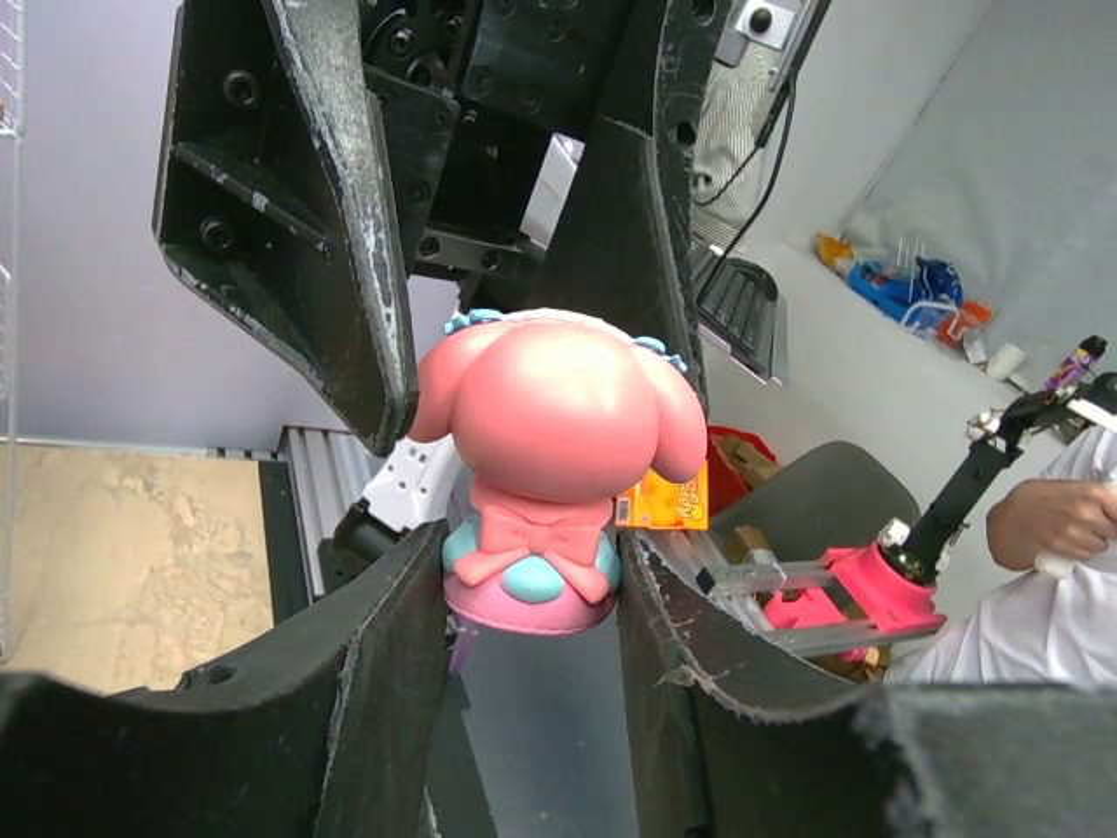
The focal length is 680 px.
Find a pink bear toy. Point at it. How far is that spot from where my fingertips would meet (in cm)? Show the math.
Where the fingertips would meet: at (531, 537), depth ≈ 14.8 cm
Pink bear toy: at (561, 409), depth ≈ 11.6 cm
Ahead = object depth − fingertip depth = 11.6 − 14.8 = -3.2 cm
Right of the fingertips ≈ 0.7 cm
Down from the fingertips ≈ -2.7 cm
Straight-line distance = √(ahead² + right² + down²) = √((-3.2)² + 0.7² + (-2.7)²) = 4.2 cm
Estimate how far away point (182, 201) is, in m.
0.140
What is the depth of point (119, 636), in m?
0.560
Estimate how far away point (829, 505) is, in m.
1.550
